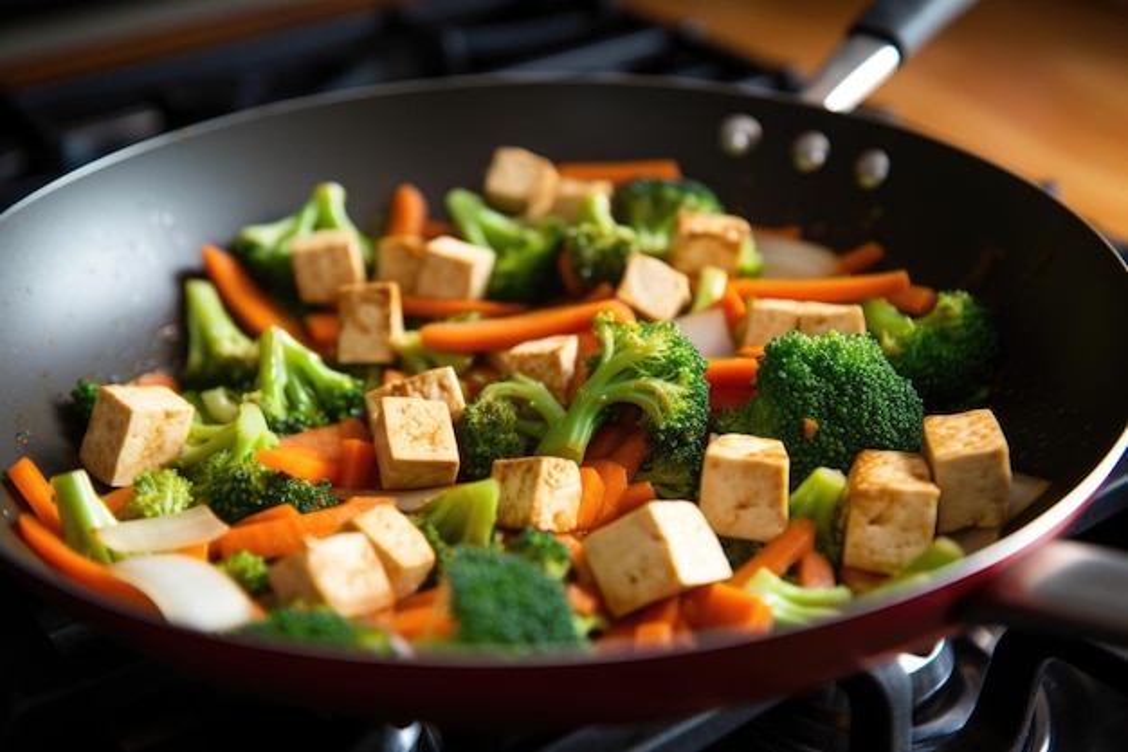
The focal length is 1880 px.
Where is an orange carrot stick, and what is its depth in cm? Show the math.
Pixel: (519, 327)
Edge pixels: (424, 341), (633, 309)
Size in pixels = sqrt((633 - 424)^2 + (341 - 309)^2) = 211 px
True size ≈ 6.2 cm
Depth = focal length * true size / size in pixels = 1880 * 6.2 / 211 = 55.2 cm
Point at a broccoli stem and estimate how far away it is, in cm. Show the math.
Pixel: (81, 514)
Edge pixels: (67, 473), (103, 563)
Size in pixels = sqrt((103 - 67)^2 + (563 - 473)^2) = 97 px
True size ≈ 2.4 cm
Depth = focal length * true size / size in pixels = 1880 * 2.4 / 97 = 46.5 cm
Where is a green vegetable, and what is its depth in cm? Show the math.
Pixel: (604, 392)
Edge pixels: (463, 421), (707, 392)
Size in pixels = sqrt((707 - 463)^2 + (421 - 392)^2) = 246 px
True size ≈ 6.5 cm
Depth = focal length * true size / size in pixels = 1880 * 6.5 / 246 = 49.7 cm
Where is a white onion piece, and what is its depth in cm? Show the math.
Pixel: (188, 590)
Edge pixels: (116, 561), (253, 617)
Size in pixels = sqrt((253 - 116)^2 + (617 - 561)^2) = 148 px
True size ≈ 3.4 cm
Depth = focal length * true size / size in pixels = 1880 * 3.4 / 148 = 43.2 cm
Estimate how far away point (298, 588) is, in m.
0.437
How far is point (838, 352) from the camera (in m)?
0.495
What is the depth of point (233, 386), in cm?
55.4
